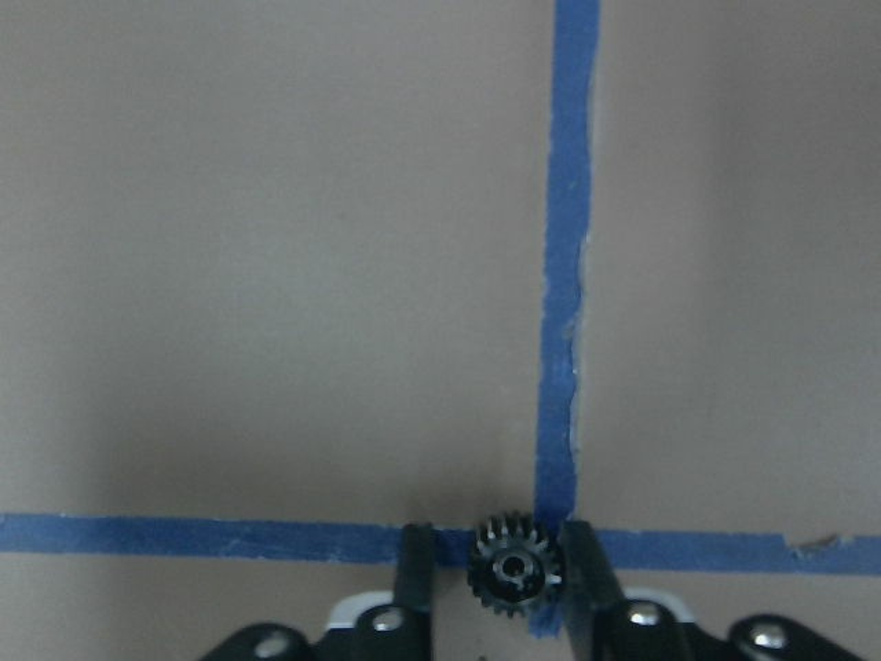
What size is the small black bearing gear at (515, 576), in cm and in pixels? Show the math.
Actual size ≈ 2.2 cm
Edge pixels: (507, 514), (521, 613)
Size in pixels = √((521 - 507)² + (613 - 514)²) = 100 px
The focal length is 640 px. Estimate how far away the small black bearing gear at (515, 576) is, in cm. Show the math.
Depth = focal length · actual size / size in pixels = 640 · 2.2 / 100 = 14.1 cm
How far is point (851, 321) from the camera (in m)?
0.146
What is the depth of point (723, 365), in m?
0.148
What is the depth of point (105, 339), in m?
0.153
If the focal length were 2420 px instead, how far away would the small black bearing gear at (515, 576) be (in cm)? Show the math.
Depth = focal length · actual size / size in pixels = 2420 · 2.2 / 100 = 53.2 cm
